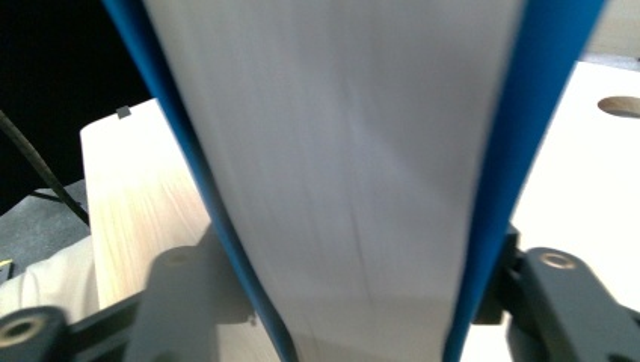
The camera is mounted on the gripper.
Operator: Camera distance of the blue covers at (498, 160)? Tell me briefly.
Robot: Measured from the camera, the blue covers at (498, 160) is 50 millimeters away.
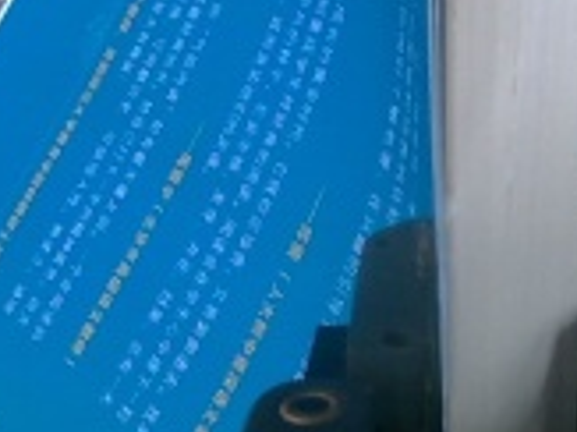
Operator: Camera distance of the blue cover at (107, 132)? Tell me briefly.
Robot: Measured from the camera, the blue cover at (107, 132) is 229 millimeters away.
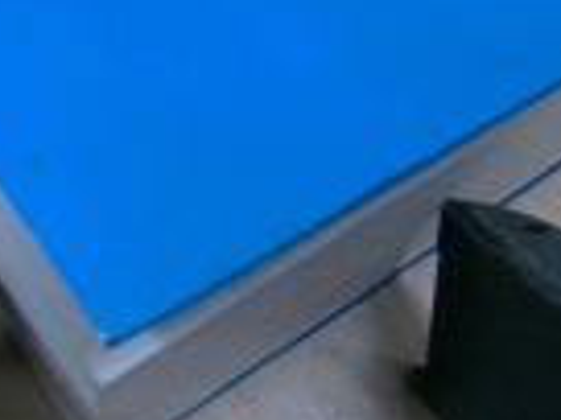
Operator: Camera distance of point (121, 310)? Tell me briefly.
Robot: Measured from the camera, point (121, 310) is 73 millimeters away.
